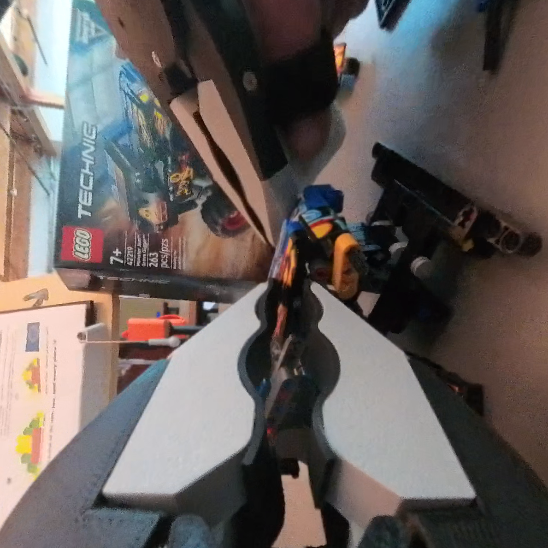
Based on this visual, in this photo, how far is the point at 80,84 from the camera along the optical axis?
0.362 m

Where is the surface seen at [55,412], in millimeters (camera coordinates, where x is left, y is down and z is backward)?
(216, 141, -363)

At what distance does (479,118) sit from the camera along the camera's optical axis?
147mm

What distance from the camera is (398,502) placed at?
0.057 metres

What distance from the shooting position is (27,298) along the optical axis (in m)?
0.438

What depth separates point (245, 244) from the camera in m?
0.363

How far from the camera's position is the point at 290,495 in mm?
291

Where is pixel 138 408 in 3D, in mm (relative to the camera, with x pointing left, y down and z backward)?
(29, 30, -79)

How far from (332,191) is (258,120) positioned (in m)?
0.042

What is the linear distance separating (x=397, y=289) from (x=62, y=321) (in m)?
0.357

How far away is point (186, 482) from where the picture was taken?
0.061 meters

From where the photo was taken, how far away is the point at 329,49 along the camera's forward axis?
0.154 meters

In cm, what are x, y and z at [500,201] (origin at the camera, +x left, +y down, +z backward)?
(-8.0, -2.4, -13.2)

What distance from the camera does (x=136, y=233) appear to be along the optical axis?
33.6 cm
